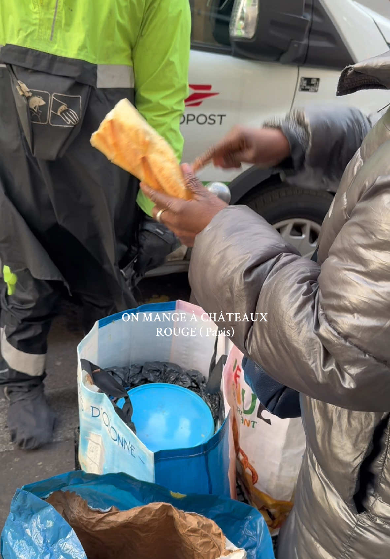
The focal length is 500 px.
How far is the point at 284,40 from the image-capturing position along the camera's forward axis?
7.97 feet

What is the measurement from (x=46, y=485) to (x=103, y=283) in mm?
1001

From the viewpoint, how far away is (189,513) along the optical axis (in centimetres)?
126

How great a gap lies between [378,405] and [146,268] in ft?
5.07

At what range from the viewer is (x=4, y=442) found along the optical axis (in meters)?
2.24

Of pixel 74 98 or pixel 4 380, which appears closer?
pixel 74 98

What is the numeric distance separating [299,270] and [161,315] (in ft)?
3.45

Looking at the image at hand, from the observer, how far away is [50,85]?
1.60 metres

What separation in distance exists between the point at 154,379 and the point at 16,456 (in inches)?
30.8

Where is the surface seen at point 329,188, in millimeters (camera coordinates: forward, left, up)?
(1466, -398, 268)

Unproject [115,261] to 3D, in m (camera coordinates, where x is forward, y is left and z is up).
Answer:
(2.03, 0.32, 0.07)

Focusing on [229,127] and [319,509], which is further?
[229,127]

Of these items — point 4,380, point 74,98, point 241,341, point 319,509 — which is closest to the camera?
point 241,341

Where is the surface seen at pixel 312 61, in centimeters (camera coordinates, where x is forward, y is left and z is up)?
(254, -60, 111)

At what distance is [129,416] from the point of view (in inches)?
62.1

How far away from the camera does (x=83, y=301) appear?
232 centimetres

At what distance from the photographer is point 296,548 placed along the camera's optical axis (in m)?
1.27

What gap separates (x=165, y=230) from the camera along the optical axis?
2082 millimetres

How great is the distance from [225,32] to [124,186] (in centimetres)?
107

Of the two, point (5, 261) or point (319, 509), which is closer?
point (319, 509)

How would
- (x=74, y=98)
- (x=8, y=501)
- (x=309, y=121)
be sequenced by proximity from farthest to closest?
(x=8, y=501) → (x=74, y=98) → (x=309, y=121)

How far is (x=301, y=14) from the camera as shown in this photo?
7.93 ft

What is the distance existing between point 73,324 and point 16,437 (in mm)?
918
